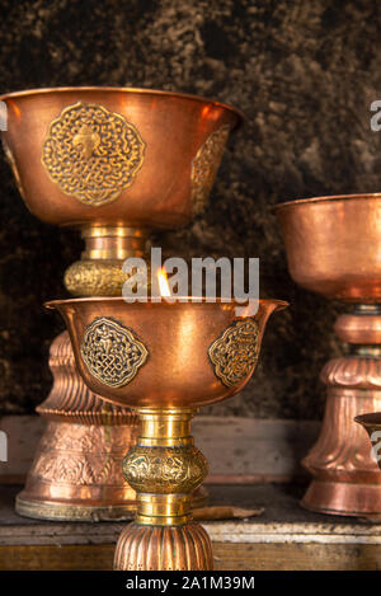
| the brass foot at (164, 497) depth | 44 in |
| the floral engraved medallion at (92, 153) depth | 51 in |
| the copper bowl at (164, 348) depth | 43 in |
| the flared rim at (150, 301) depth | 42 in |
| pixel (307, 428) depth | 62 in |
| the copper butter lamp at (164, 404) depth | 44 in |
